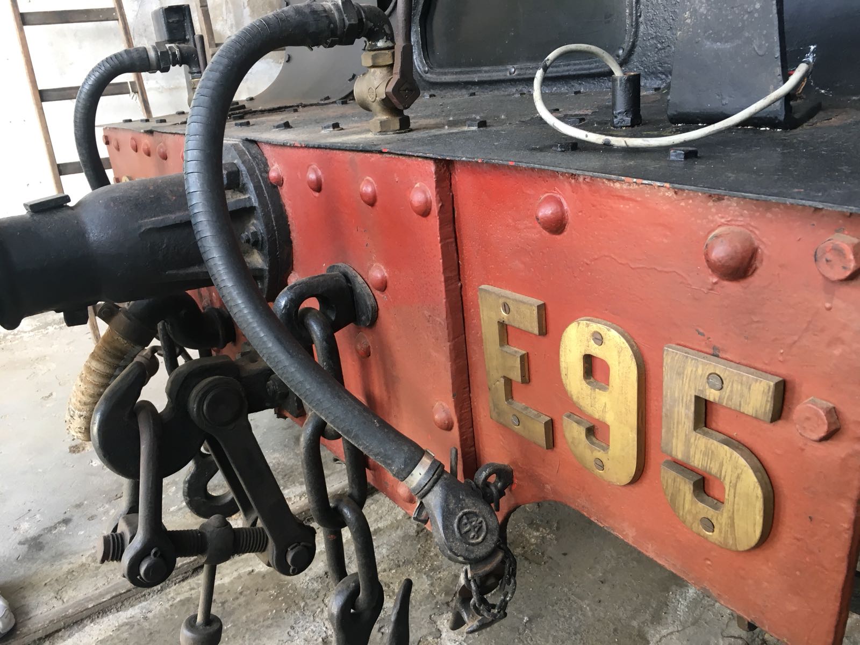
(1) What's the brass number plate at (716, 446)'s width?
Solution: I'd estimate 0.097 meters.
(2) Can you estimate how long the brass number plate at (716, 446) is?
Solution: Looks like 0.162 meters.
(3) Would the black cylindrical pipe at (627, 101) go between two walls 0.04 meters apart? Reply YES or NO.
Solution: YES.
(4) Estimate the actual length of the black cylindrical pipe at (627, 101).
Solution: Roughly 0.055 meters at its longest.
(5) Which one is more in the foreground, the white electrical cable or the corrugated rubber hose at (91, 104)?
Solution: The white electrical cable is nearer.
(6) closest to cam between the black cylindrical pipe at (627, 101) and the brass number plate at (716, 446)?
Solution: The brass number plate is closest.
